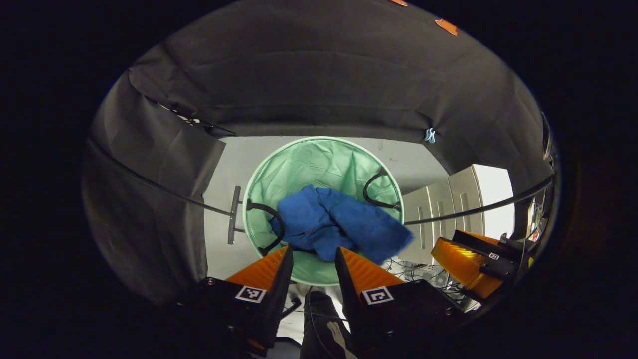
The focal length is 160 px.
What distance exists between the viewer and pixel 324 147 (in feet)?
1.37

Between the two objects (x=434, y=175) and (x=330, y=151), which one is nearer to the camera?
(x=330, y=151)

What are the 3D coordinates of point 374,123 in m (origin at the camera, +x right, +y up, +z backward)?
(0.365, 0.427, -0.935)

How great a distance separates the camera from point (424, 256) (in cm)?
51.3

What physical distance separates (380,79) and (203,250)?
52.18 inches

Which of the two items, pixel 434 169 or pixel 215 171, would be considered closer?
pixel 215 171

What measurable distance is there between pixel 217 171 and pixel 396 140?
1.28 meters

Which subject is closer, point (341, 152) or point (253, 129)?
point (341, 152)

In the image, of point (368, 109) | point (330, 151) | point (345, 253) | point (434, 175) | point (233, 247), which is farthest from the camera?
point (434, 175)

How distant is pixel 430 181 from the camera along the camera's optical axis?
99.9 cm

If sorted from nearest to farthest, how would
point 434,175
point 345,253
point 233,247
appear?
point 345,253 → point 233,247 → point 434,175

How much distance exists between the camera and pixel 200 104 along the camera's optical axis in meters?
0.52

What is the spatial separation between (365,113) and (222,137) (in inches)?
35.85

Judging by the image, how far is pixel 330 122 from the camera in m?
0.89

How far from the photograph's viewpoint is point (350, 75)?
0.55 meters

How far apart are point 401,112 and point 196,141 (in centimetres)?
123.6

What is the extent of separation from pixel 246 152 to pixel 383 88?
2.886 ft

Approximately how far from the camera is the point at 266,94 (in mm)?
614

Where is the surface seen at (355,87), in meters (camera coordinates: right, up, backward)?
(0.179, 0.518, -0.634)

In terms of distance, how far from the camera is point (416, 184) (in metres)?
0.97

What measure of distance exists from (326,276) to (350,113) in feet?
2.89

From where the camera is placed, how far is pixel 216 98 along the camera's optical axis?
20.88 inches

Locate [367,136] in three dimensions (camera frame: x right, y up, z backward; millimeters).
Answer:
(345, 361, -1059)
